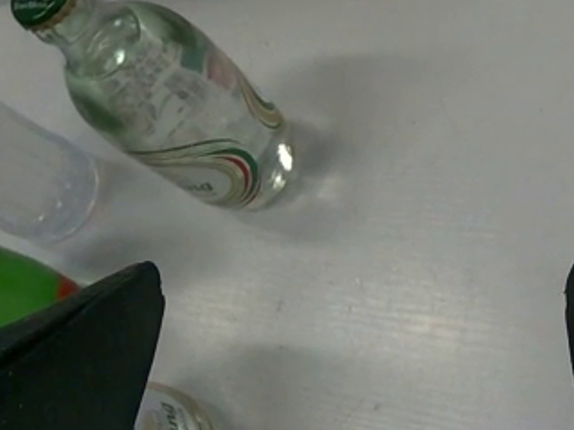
**Question:** Which sits further from the lens, the spot at <216, 63> or the spot at <360, 155>? Tell me briefly.
**Answer:** The spot at <360, 155> is more distant.

**Question:** The spot at <206, 364> vs the spot at <211, 8>: is the first one nearer the camera? (yes/no)
**Answer:** Yes.

**Question:** The spot at <206, 364> and the spot at <211, 8>: distance? Tell me briefly.
**Answer:** About 22.9 cm apart.

**Question:** If you measured from the camera, would the spot at <33, 215> or the spot at <137, 13> be closer? Tell me briefly.
**Answer:** The spot at <137, 13> is nearer.

**Question:** Give me the range from the camera to the spot at <308, 349>. Tell me briefly.
**Answer:** Maybe 35.9 cm.

**Question:** What is the direct line distance between the spot at <216, 63> and the spot at <137, 13>? Tell me briefly.
**Answer:** ~4.1 cm

